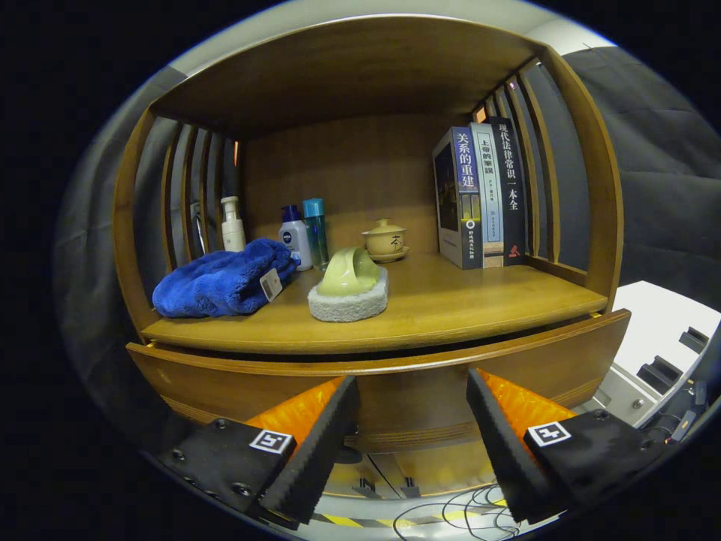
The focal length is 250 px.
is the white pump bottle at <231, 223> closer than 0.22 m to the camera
no
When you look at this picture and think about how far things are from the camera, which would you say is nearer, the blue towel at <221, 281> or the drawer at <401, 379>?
the drawer
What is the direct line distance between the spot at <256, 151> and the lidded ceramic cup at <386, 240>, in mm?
436 mm
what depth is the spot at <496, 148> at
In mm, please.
284 mm
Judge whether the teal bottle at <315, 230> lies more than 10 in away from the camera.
yes
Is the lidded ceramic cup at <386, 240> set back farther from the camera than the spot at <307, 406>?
yes
